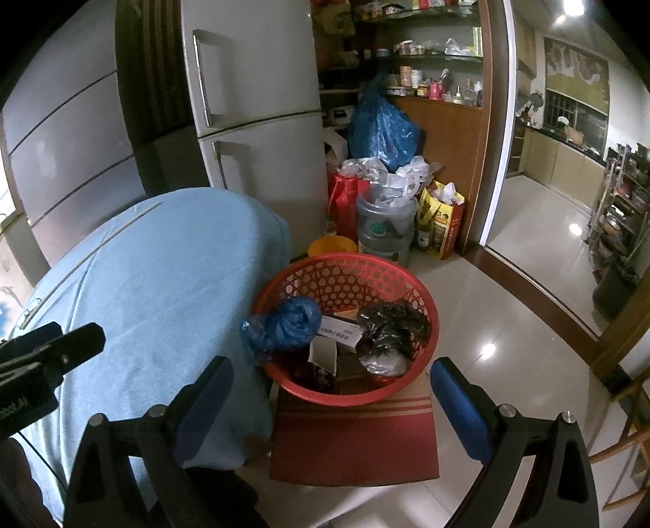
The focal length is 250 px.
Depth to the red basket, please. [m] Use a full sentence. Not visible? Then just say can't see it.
The red basket is at a depth of 0.429 m.
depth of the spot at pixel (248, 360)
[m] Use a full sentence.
The camera sees the spot at pixel (248, 360) at a depth of 0.264 m.
